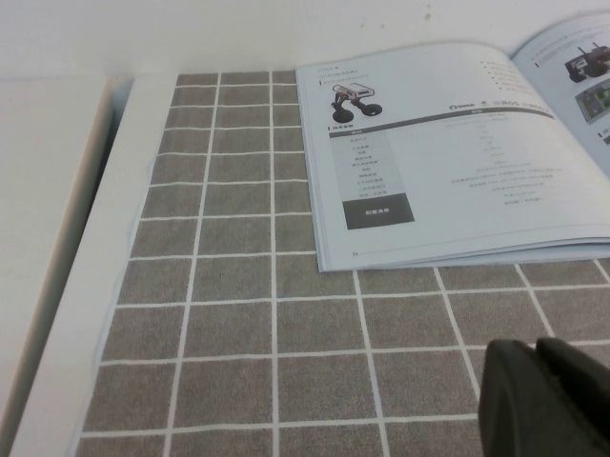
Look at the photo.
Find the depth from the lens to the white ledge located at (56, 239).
38.2 centimetres
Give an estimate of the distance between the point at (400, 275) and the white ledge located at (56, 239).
22.5 centimetres
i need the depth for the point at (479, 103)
48.6 centimetres
